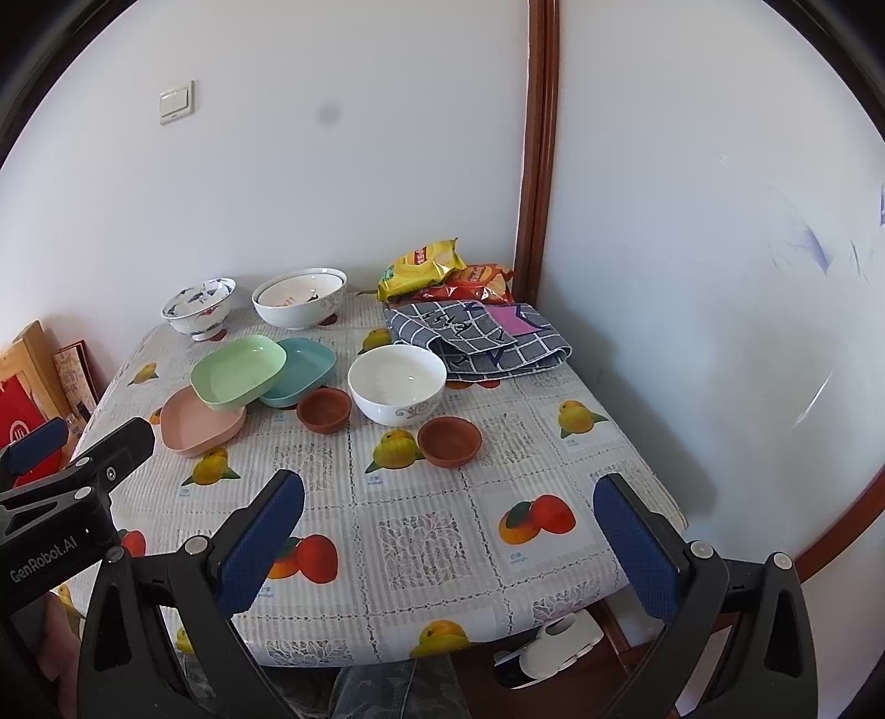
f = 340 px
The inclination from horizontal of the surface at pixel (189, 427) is 3 deg.
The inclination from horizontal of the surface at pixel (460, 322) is 19 deg.
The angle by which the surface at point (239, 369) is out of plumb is 77 deg.
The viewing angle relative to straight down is 54 deg.
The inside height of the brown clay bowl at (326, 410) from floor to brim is 1.7cm.
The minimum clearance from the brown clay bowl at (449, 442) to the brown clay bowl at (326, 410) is 9.1cm.
